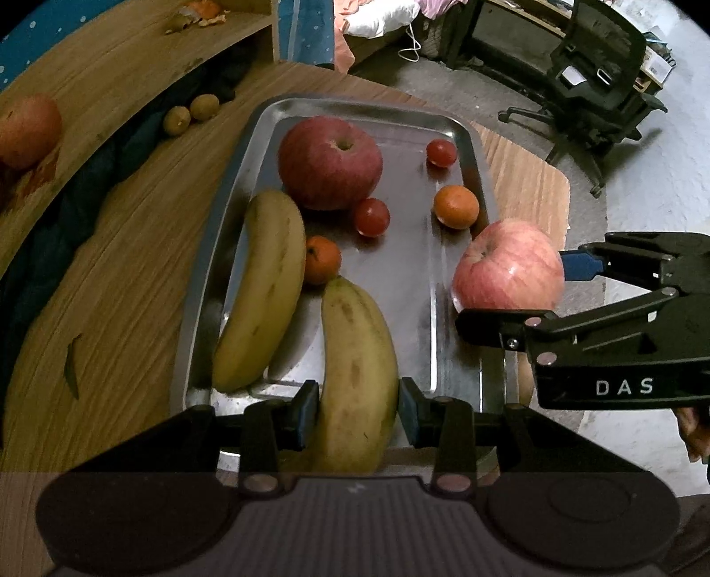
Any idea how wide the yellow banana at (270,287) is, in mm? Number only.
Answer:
31
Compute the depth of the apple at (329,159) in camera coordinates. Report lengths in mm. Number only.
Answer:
180
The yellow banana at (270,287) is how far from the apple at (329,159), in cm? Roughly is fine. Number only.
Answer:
9
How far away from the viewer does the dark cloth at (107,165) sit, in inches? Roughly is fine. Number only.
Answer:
7
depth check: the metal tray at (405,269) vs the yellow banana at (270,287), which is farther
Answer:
metal tray
